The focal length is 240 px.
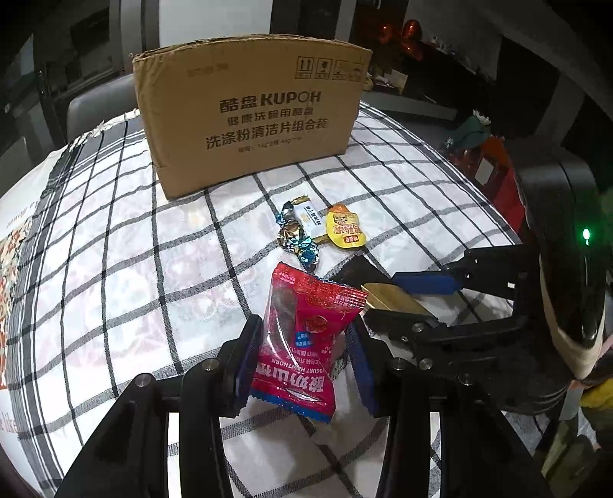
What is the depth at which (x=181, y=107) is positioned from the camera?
5.51 inches

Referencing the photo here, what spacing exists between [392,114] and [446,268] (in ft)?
9.288

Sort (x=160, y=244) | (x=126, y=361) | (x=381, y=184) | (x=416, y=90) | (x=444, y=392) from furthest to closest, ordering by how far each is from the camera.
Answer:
(x=416, y=90), (x=381, y=184), (x=160, y=244), (x=126, y=361), (x=444, y=392)

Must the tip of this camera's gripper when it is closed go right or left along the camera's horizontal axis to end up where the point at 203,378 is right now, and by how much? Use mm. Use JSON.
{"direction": "left", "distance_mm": 34}

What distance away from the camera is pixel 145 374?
0.212 feet

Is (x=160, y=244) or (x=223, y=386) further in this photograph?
(x=160, y=244)

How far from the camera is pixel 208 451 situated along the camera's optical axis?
4.0 centimetres

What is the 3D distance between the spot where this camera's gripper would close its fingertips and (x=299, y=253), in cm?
6.4

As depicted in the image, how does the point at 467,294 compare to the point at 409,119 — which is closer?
the point at 467,294

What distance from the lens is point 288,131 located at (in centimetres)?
21.9

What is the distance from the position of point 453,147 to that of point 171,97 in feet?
2.021

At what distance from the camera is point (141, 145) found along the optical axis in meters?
0.279

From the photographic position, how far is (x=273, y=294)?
122 mm

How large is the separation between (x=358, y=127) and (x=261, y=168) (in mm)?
224

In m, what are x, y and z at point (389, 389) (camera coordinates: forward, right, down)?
(0.068, 0.029, 0.044)

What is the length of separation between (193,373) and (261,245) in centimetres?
13.6

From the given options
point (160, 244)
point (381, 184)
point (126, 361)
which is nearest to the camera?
point (126, 361)

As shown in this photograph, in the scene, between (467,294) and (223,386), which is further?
(467,294)

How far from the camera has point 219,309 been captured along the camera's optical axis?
0.160m

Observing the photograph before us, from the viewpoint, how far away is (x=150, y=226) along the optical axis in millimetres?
193

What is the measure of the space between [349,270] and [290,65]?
18.7 centimetres

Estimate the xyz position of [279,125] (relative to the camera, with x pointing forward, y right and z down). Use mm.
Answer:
(207, -24, -135)

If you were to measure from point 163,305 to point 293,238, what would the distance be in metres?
0.115

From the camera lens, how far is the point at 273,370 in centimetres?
10.1

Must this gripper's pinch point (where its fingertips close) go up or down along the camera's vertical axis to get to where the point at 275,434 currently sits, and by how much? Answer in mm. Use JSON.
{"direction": "down", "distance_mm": 74}

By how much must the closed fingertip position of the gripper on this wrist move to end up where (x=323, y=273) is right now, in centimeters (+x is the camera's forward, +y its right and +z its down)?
(5.6, 1.6, -2.5)

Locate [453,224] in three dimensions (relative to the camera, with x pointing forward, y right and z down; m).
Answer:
(0.246, 0.184, -0.044)
